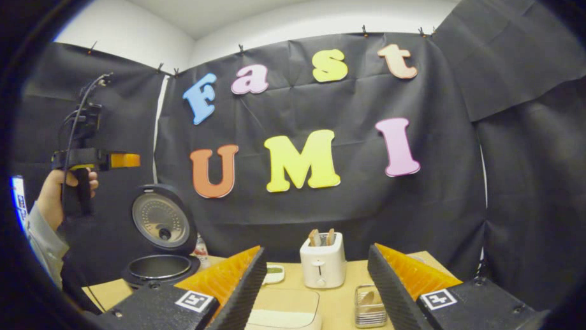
What's the depth of the surface at [438, 97] in this frame? Answer in a sentence.
It's about 80.5 centimetres away.
Is the surface at [339, 239] at less than 110 centimetres from the camera? (Y/N)
Y
I'd like the distance from the camera to the surface at [263, 58]. Tell me briefly.
113.6 centimetres, roughly.
How far does the surface at [426, 159] lie from the point of view of this shot? Answer in a sentence.
It's about 80.2 centimetres away.
For this image, determine the depth of the surface at [300, 119]. Tell me briefly.
102.9 centimetres from the camera.
Checking: how far is the surface at [168, 165] from my camera right now? Answer in a sentence.
The surface at [168, 165] sits about 107.0 centimetres away.
Could you estimate how far the surface at [304, 39] is from the camera? Answer in a sentence.
It's about 108.3 centimetres away.
